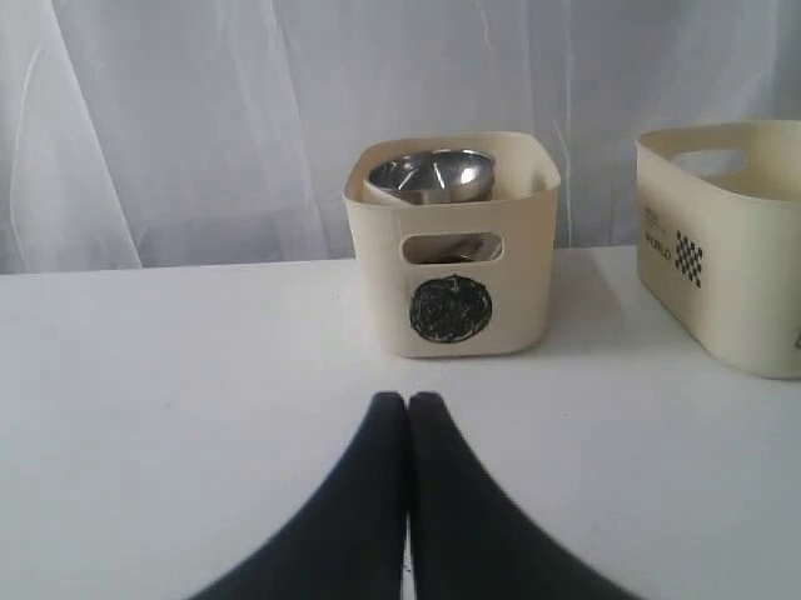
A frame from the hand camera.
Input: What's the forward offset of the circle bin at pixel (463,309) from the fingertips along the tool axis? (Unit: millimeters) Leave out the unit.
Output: 351
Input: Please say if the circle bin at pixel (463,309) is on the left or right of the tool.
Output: right
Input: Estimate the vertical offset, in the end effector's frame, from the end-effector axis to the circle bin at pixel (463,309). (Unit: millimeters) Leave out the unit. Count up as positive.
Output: -129
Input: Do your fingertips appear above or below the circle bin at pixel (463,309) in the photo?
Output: below
